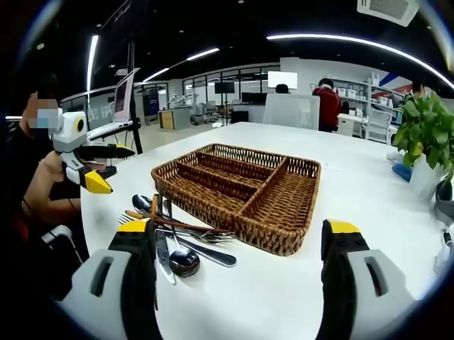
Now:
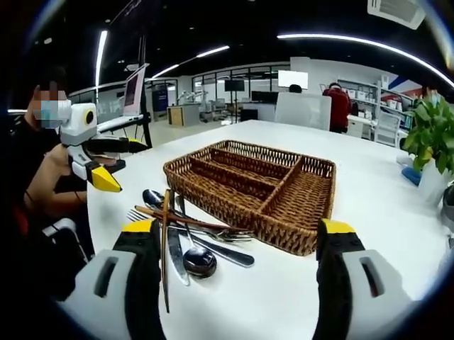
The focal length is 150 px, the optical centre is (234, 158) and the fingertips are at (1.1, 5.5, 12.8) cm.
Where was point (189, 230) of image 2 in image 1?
[175, 232]
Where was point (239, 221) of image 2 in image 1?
[221, 223]
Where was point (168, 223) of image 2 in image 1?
[156, 226]
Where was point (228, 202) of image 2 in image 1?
[210, 205]
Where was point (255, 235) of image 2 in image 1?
[237, 236]
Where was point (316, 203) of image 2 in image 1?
[300, 204]
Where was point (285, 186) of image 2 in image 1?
[269, 188]
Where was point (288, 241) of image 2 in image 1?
[268, 241]
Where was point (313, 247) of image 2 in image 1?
[295, 247]
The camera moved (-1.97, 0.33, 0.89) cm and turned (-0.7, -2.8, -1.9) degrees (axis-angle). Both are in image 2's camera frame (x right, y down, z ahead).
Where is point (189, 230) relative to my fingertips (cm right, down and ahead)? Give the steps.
Match in image 1: (175, 232)
Lens distortion: too large to triangulate
Depth by eye ≈ 21.0 cm
Right of the camera ≈ -7.3 cm
Down from the camera ≈ 11.4 cm
Offset = (right, down, depth) − fingertips = (-7.3, 11.4, 21.0) − (1.1, 5.5, 12.8) = (-8.4, 5.9, 8.2) cm
Between the fingers? no
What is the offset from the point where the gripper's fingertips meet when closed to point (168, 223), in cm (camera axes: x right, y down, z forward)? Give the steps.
Match in image 1: (156, 226)
Lens distortion: too large to triangulate
Depth by eye ≈ 22.1 cm
Right of the camera ≈ -11.3 cm
Down from the camera ≈ 11.1 cm
Offset = (right, down, depth) − fingertips = (-11.3, 11.1, 22.1) − (1.1, 5.5, 12.8) = (-12.4, 5.6, 9.3) cm
Between the fingers? no
